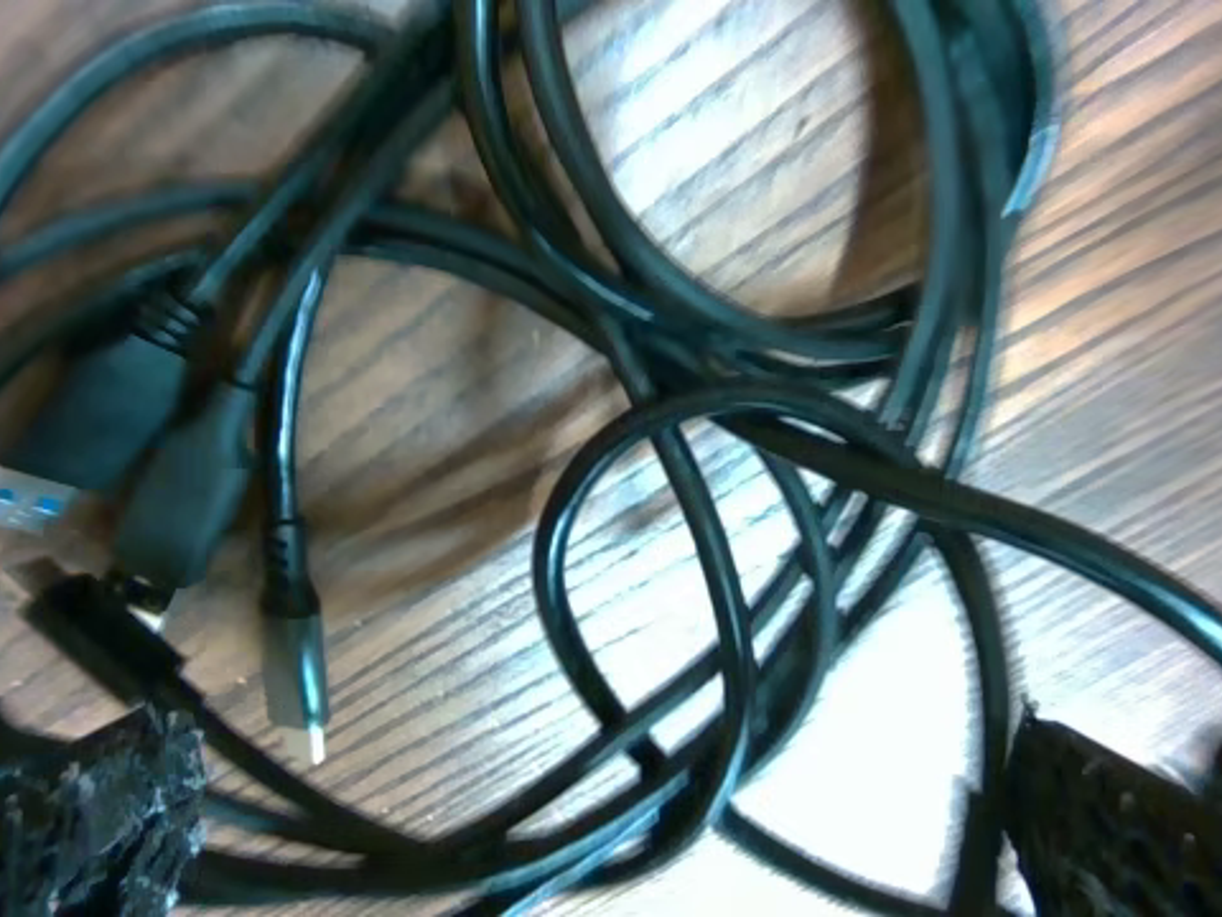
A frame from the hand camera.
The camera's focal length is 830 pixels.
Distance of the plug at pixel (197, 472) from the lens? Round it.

13cm

